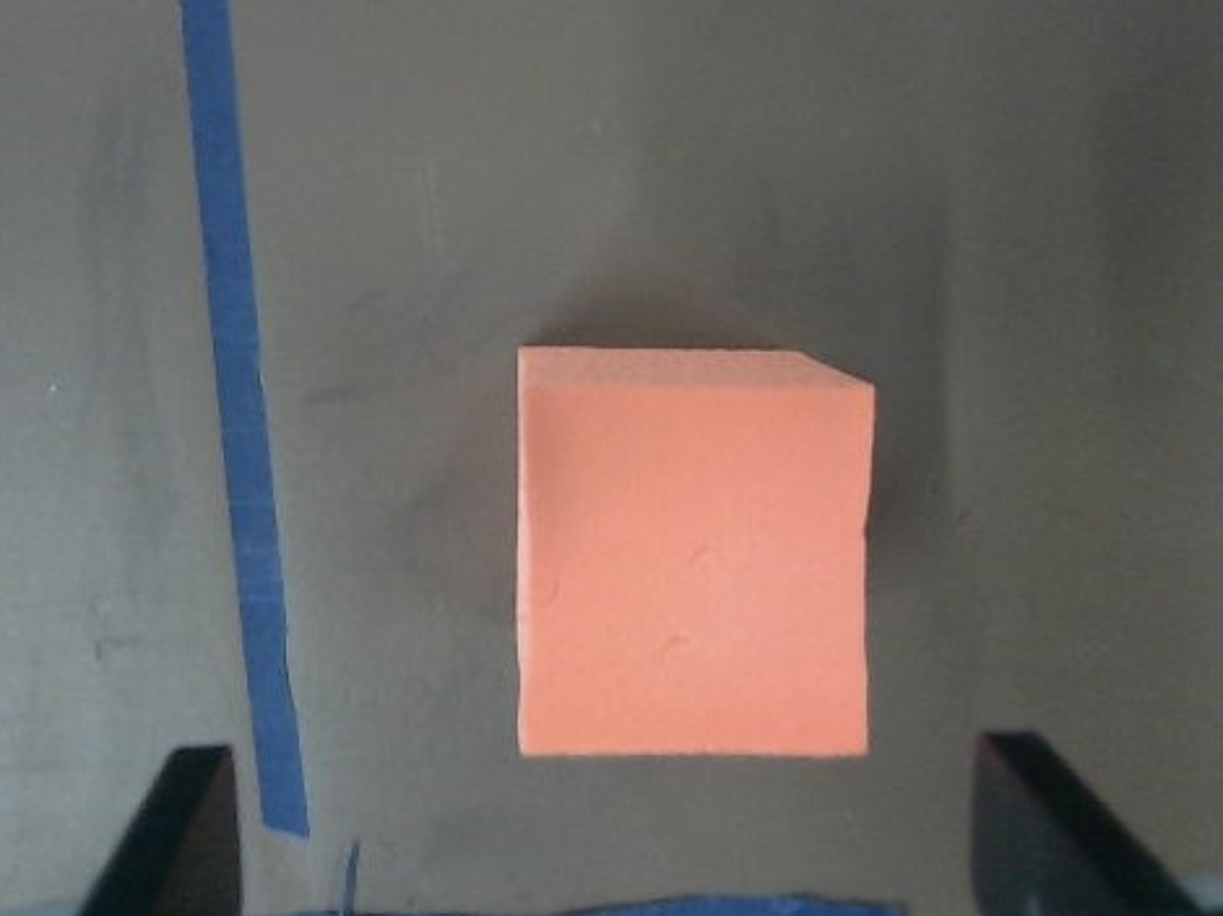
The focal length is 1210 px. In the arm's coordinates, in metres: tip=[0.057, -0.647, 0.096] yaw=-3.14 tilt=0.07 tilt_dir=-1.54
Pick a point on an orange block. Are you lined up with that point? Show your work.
Orange block: at (690, 612)
Spot straight below the gripper: (582, 672)
Offset right in the image: about 0.018 m
Offset up in the image: about 0.010 m
Image right, in the arm's axes = (cos(yaw), sin(yaw)) = (cos(-3.14), sin(-3.14)) = (-1.000, -0.002)
Image up, in the arm's axes = (-sin(yaw), cos(yaw)) = (0.002, -1.000)
Move = offset right * image right + offset up * image up = 0.018 * (-1.000, -0.002) + 0.010 * (0.002, -1.000) = (-0.018, -0.010) m
Goal = tip + move = (0.057, -0.647) + (-0.018, -0.010) = (0.039, -0.657) m
Distance to move = sqrt((-0.018)^2 + (-0.010)^2) = 0.021 m
Lined up (within 0.02 m)? 0.021 >= 0.02, so no
